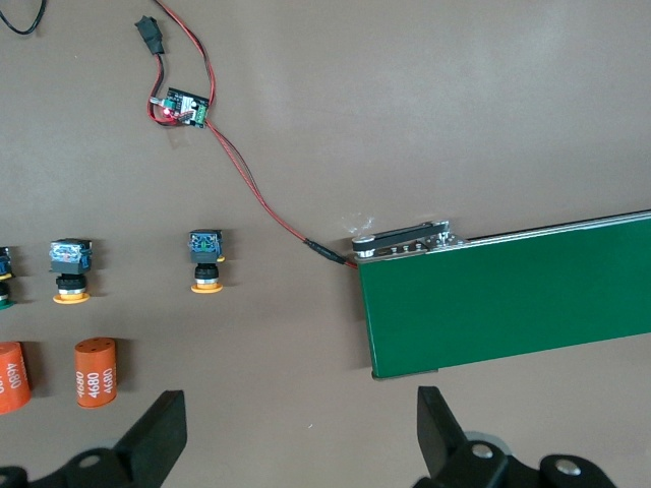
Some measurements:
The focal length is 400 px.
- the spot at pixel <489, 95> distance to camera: 48.5 cm
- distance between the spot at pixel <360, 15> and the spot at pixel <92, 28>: 30.9 cm
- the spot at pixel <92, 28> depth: 44.7 cm
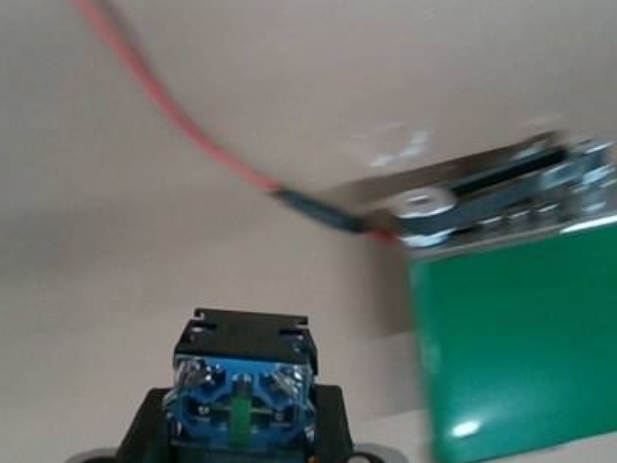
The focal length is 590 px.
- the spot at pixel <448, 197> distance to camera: 29.5 cm
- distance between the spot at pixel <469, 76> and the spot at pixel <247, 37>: 12.4 cm
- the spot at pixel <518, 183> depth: 30.1 cm
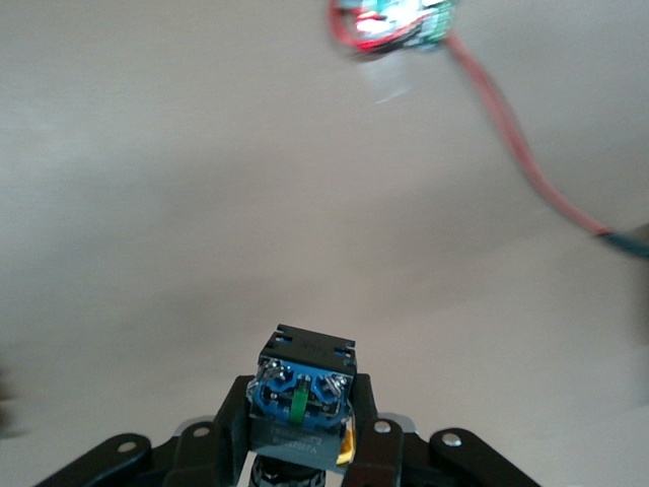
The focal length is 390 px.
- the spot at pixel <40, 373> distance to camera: 29.3 cm
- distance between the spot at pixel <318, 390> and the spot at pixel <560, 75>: 25.3 cm
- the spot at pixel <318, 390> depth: 13.1 cm
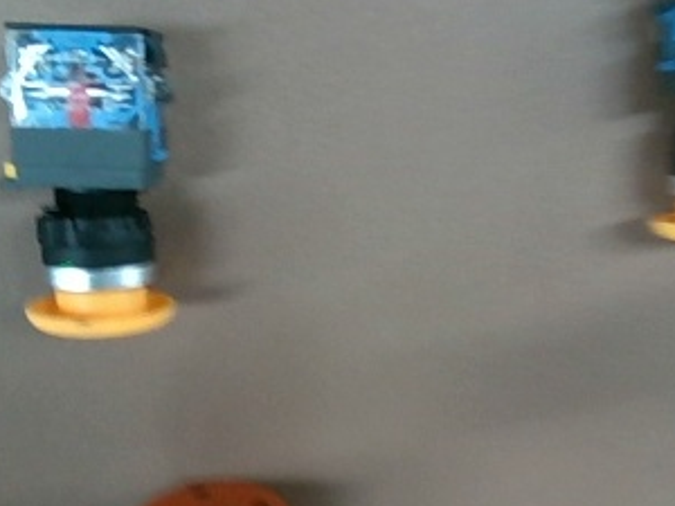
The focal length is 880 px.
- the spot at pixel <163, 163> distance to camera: 24.3 cm
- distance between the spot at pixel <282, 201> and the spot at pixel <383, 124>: 3.6 cm
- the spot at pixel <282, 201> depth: 25.2 cm
